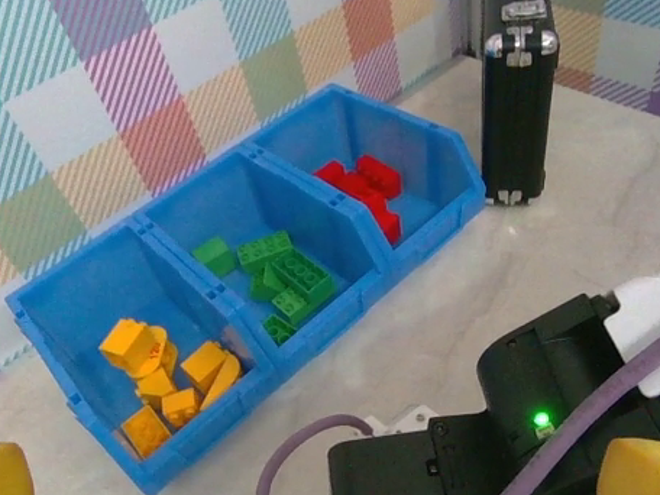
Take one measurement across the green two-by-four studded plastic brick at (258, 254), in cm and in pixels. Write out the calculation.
True size ≈ 6.4 cm
Opposite edges: (240, 263), (290, 239)
Apparent size = sqrt((290 - 240)^2 + (263 - 239)^2) = 55 px
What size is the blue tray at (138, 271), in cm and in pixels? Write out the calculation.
True size ≈ 45.6 cm
Opposite edges: (69, 405), (427, 123)
Apparent size = sqrt((427 - 69)^2 + (405 - 123)^2) = 456 px
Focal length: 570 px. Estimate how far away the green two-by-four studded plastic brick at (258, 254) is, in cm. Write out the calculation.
Depth = focal length * true size / apparent size = 570 * 6.4 / 55 = 66.3 cm
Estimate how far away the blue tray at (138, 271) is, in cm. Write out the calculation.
Depth = focal length * true size / apparent size = 570 * 45.6 / 456 = 57.0 cm
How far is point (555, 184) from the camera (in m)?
0.68
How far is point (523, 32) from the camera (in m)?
0.52
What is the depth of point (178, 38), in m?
0.64
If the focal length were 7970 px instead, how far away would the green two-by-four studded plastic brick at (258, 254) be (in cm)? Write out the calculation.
Depth = focal length * true size / apparent size = 7970 * 6.4 / 55 = 927.4 cm
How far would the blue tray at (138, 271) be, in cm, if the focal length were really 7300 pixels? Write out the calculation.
Depth = focal length * true size / apparent size = 7300 * 45.6 / 456 = 730.0 cm
